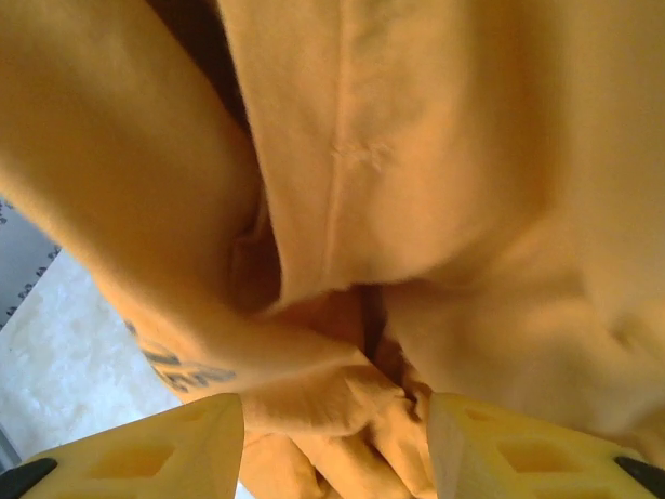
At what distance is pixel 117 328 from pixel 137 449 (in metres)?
0.37

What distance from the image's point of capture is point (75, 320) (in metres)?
0.43

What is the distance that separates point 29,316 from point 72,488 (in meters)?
0.50

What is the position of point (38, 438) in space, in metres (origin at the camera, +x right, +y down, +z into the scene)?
(-0.266, 0.171, 0.379)

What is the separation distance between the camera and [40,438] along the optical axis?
0.38 meters

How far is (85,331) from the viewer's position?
0.41 m

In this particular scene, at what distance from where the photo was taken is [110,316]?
0.41m

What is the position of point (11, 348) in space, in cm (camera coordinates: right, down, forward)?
(-34.3, 10.5, 44.8)

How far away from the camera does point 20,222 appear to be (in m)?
0.51

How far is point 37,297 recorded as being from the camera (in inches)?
18.48

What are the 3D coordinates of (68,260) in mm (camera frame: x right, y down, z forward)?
(-298, 12, 476)

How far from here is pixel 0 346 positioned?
1.497 feet

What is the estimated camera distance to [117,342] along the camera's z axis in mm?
394

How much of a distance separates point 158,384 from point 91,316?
0.13m

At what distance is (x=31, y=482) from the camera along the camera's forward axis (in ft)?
0.20
